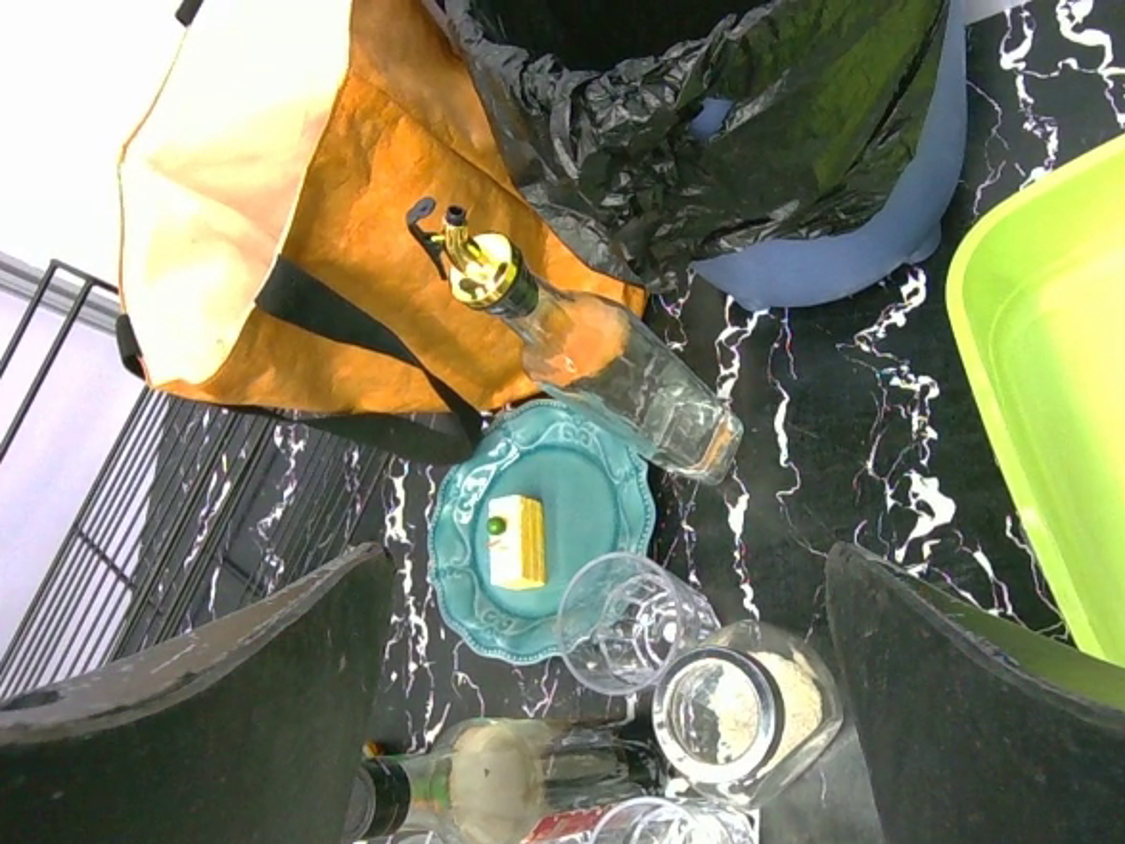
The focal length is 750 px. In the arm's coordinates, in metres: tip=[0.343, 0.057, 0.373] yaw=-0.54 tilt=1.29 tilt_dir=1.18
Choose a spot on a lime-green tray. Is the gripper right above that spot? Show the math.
Lime-green tray: pixel (1087, 288)
Where the gripper would land: (908, 698)
Gap right in the picture ≈ 0.140 m
Gap up in the picture ≈ 0.229 m
Picture right, in the arm's axes = (cos(yaw), sin(yaw)) = (cos(-0.54), sin(-0.54)) = (0.858, -0.514)
Picture up, in the arm's axes = (-sin(yaw), cos(yaw)) = (0.514, 0.858)
Move = gap right · picture right + gap up · picture up = 0.140 · (0.858, -0.514) + 0.229 · (0.514, 0.858) = (0.238, 0.125) m
Goal = tip + move = (0.343, 0.057) + (0.238, 0.125) = (0.581, 0.182) m
Distance to move = √(0.238² + 0.125²) = 0.269 m
Lined up (within 0.02 m)? 0.269 ≥ 0.02, so no
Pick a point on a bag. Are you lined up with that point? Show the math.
Bag: pixel (595, 87)
Where the gripper would land: (908, 698)
Gap right in the picture ≈ -0.043 m
Gap up in the picture ≈ 0.217 m
Picture right, in the arm's axes = (cos(yaw), sin(yaw)) = (cos(-0.54), sin(-0.54)) = (0.858, -0.514)
Picture up, in the arm's axes = (-sin(yaw), cos(yaw)) = (0.514, 0.858)
Move = gap right · picture right + gap up · picture up = -0.043 · (0.858, -0.514) + 0.217 · (0.514, 0.858) = (0.075, 0.208) m
Goal = tip + move = (0.343, 0.057) + (0.075, 0.208) = (0.418, 0.265) m
Distance to move = √(0.075² + 0.208²) = 0.221 m
Lined up (within 0.02 m)? 0.221 ≥ 0.02, so no
